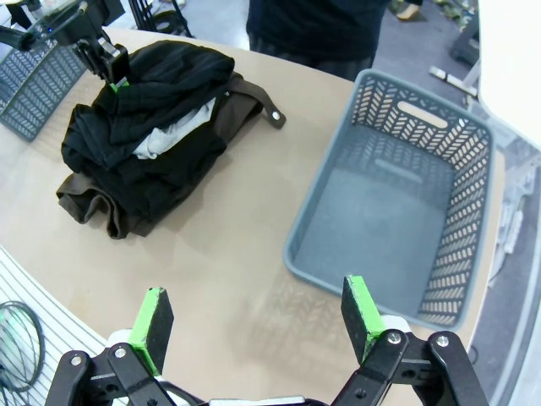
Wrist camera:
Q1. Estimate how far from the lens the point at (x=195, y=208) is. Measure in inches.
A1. 18 in

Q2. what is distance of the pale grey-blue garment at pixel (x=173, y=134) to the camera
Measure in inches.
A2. 15 in

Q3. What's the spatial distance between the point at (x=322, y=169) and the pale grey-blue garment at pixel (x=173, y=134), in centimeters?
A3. 19 cm

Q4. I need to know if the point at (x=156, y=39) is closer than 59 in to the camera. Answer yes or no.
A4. yes

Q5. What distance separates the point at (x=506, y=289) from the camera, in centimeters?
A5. 121 cm

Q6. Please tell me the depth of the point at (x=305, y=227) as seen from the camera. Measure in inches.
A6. 16 in

